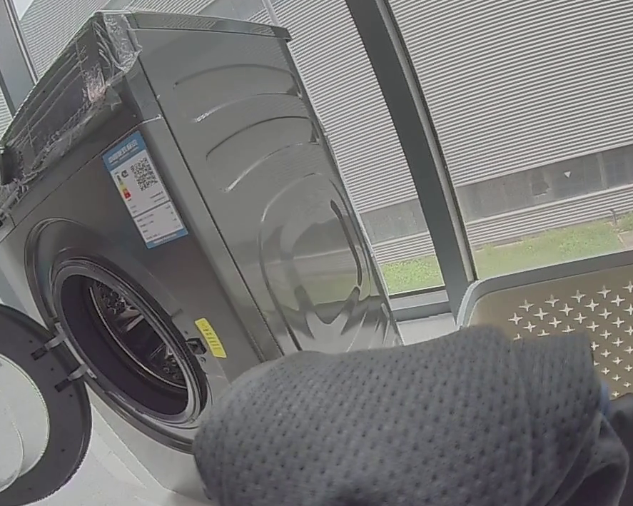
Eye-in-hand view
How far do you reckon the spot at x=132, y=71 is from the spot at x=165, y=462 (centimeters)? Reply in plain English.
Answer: Straight-line distance, the spot at x=132, y=71 to the spot at x=165, y=462: 74.8 cm.
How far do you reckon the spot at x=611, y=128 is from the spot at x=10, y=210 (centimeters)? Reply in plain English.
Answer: Straight-line distance, the spot at x=611, y=128 to the spot at x=10, y=210: 131.4 cm.
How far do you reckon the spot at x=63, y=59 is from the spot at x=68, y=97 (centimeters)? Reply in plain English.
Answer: Straight-line distance, the spot at x=63, y=59 to the spot at x=68, y=97: 4.3 cm.
